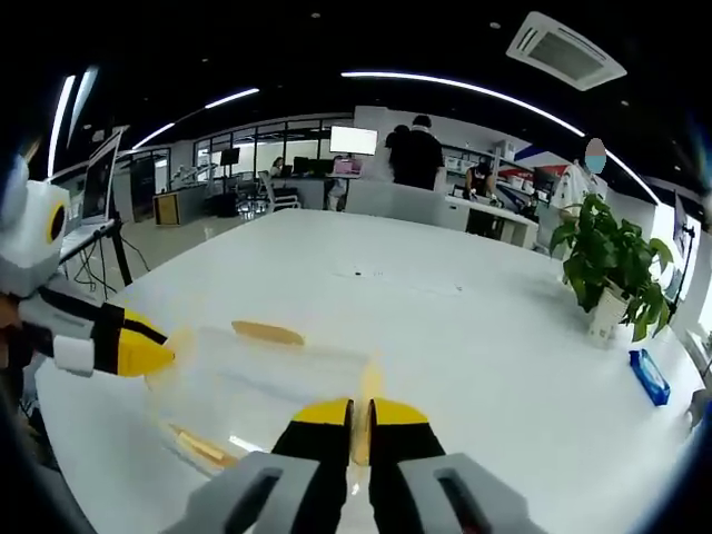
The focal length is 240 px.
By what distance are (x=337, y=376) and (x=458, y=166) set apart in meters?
4.385

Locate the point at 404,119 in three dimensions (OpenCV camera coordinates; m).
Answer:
(0.835, -2.926, 3.340)

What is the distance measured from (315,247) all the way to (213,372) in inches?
16.99

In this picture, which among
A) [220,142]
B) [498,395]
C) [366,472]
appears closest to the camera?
[366,472]

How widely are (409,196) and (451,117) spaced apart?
378.9cm

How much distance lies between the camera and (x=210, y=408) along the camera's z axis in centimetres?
17.3

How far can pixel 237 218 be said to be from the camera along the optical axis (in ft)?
11.707

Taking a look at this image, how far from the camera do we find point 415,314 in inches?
14.20

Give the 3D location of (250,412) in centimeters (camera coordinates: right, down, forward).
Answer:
(-10.0, 12.0, 18.0)

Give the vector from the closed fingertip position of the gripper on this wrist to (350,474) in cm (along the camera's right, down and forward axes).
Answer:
(-1.6, 8.8, 0.6)

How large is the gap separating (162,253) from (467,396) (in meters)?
3.153

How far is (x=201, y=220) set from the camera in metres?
3.478

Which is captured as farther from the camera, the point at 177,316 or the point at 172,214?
the point at 172,214

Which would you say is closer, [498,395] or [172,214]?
[498,395]

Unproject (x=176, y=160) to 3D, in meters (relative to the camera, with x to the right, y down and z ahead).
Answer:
(-4.146, -2.838, 3.586)

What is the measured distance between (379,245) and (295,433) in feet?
1.989

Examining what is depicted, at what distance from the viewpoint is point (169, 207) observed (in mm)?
3116

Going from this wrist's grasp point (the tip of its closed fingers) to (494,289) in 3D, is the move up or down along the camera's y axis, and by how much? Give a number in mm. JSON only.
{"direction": "up", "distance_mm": 43}

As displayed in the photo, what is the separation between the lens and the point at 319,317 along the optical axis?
33.4 cm

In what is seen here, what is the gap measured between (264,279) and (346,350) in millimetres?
233

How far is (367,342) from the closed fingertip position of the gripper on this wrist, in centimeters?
16.8

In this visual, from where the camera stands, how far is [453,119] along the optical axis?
3.216 m

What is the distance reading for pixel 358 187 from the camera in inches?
38.48

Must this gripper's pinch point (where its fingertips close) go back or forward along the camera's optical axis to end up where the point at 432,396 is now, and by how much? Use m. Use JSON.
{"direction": "forward", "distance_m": 0.093}

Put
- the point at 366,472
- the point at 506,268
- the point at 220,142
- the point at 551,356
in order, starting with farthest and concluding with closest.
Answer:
the point at 220,142, the point at 506,268, the point at 551,356, the point at 366,472

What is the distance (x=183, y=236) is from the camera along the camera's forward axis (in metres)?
2.664
